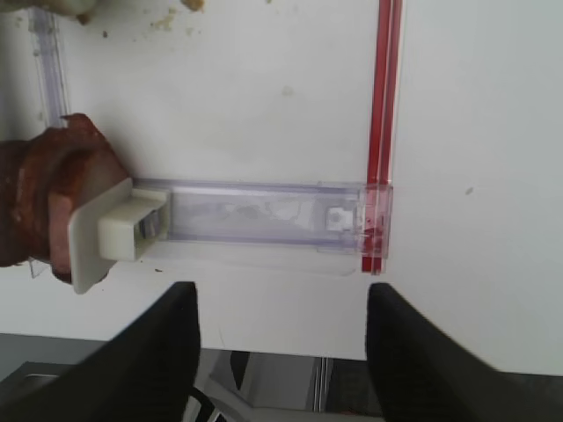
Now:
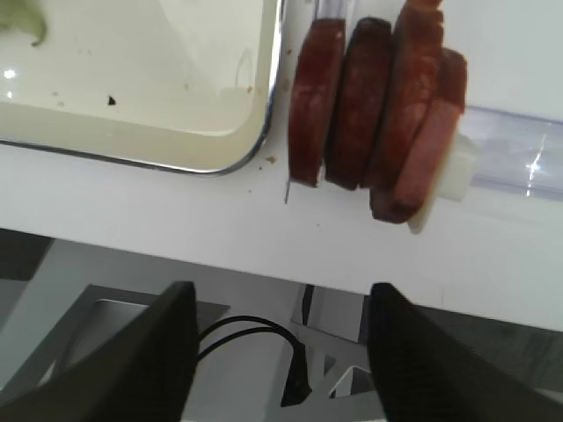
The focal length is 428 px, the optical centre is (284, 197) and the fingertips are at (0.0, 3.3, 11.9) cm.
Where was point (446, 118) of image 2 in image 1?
[63, 206]
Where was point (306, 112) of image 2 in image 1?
out of view
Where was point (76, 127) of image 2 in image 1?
out of view
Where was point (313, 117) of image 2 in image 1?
out of view
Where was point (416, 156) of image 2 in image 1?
[54, 236]
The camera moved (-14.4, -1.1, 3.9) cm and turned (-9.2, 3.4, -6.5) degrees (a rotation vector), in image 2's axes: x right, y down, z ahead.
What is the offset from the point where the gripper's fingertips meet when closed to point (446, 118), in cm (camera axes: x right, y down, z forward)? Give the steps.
Same point in image 1: (63, 206)
Lens distortion: small
Corrected for the turn = (63, 206) rotated by (9.2, -3.4, 6.5) degrees = (31, 108)
Disparity in x = 31 - 446 = -415 px
Pixels from centre = 31 - 284 = -253 px
Depth = (focal length * move right - pixels from centre * move ahead) / disparity = (428 * (-14.4) - (-253) * 3.9) / (-415) = (-6163.2 - (-986.7)) / (-415) = -5176.5 / (-415) = 12.5 cm
Right of the camera = (x - centre x) * depth / focal length = (446 - 284) * 12.5 / 428 = 4.7 cm
Down from the camera = (y - centre y) * depth / focal length = (118 - 197) * 12.5 / 428 = -2.3 cm
Offset = (right, down, depth) - fingertips = (4.7, -2.3, 12.5) - (0.0, 3.3, 11.9) = (4.7, -5.6, 0.6) cm
Between the fingers? no
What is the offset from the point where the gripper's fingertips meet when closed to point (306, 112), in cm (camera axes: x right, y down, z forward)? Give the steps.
Same point in image 1: out of view, so can't triangulate
Estimated depth ~ 12.3 cm
Right of the camera = (x - centre x) * depth / focal length = (306 - 284) * 12.3 / 428 = 0.6 cm
Down from the camera = (y - centre y) * depth / focal length = (112 - 197) * 12.3 / 428 = -2.4 cm
Offset = (right, down, depth) - fingertips = (0.6, -2.4, 12.3) - (0.0, 3.3, 11.9) = (0.6, -5.7, 0.4) cm
Between the fingers? no
